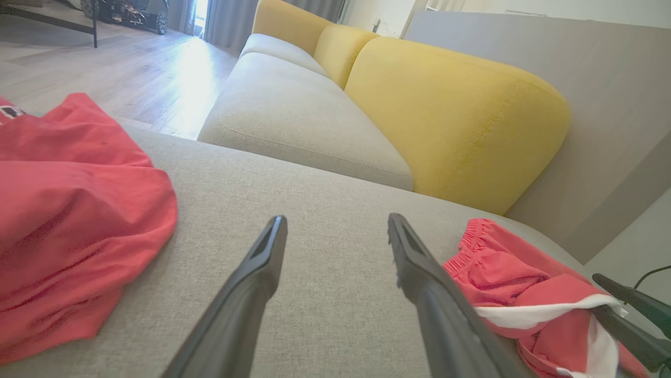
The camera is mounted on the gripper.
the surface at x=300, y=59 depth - 69in
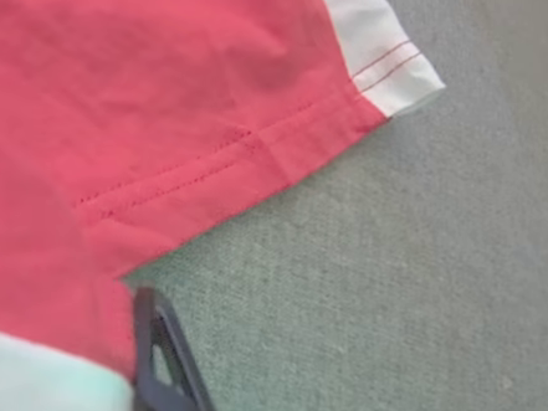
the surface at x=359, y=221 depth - 8in
